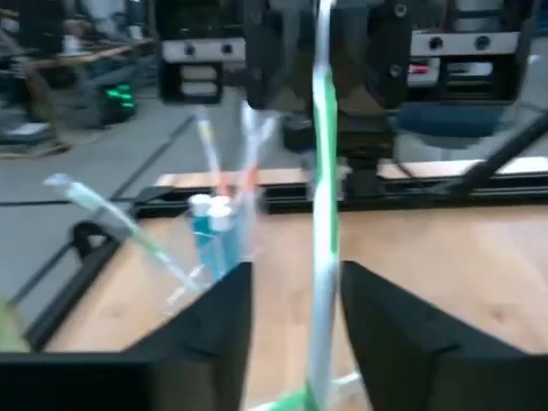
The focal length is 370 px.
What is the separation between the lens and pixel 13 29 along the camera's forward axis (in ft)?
11.885

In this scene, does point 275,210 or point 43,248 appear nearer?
point 275,210

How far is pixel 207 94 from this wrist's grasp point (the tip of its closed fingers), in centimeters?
13.7

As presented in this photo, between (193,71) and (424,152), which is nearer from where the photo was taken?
(193,71)

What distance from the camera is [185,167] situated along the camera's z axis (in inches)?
118.38

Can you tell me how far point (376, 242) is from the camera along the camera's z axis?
49.3 centimetres

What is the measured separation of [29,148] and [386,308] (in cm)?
458.8

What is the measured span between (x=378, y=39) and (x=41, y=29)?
185.87 inches

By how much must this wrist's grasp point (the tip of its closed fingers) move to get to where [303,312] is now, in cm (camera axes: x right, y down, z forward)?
(2.5, 9.4, 28.4)

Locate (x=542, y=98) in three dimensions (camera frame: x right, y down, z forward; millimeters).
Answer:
(2396, -952, 3367)

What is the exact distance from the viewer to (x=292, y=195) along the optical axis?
0.609 meters

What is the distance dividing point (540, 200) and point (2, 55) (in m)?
4.569

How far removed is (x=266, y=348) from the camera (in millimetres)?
354

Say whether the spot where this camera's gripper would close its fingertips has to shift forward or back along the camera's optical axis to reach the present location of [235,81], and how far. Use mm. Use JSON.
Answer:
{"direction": "forward", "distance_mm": 92}

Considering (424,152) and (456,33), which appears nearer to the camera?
(456,33)

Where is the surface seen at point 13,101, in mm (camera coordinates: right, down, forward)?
(-2769, -1109, 3790)

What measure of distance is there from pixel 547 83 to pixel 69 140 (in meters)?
4.889

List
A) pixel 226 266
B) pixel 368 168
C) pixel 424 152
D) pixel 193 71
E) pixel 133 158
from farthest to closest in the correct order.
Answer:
pixel 133 158, pixel 424 152, pixel 368 168, pixel 226 266, pixel 193 71

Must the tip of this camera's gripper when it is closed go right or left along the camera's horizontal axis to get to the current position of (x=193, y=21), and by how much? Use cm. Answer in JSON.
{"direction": "left", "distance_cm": 4.8}

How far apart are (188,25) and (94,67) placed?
15.741 feet

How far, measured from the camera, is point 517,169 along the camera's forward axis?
0.626 meters

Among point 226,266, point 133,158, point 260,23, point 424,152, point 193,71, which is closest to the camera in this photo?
point 260,23

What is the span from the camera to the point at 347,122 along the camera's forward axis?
1.727 feet

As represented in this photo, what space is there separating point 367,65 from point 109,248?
449mm

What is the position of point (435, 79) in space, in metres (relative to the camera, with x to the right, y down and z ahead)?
(0.083, -0.065, 0.194)

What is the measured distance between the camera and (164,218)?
0.595 meters

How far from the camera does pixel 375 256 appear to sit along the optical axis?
0.469 meters
